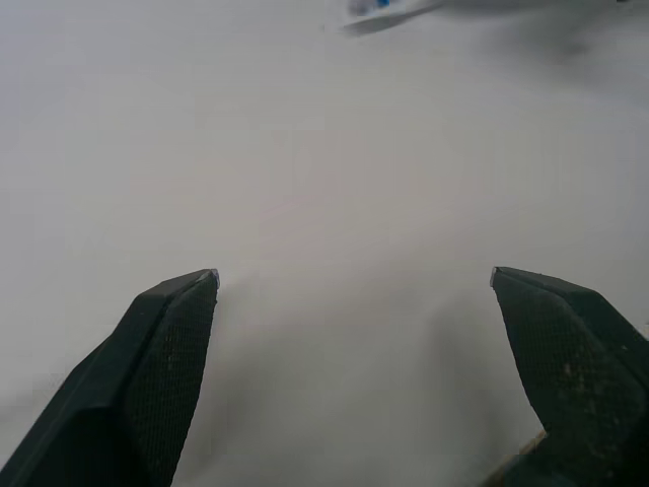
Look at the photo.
1. What is the depth value of the spot at 159,294? Measure in millimetres. Roughly is fine.
Approximately 76 millimeters.
2. distance from camera to the spot at 149,324? Measure in millimetres. Roughly is fine.
It's roughly 68 millimeters from the lens.
3. Looking at this photo, is the spot at 400,337 or the spot at 585,460 farther from where the picture was taken?
the spot at 400,337
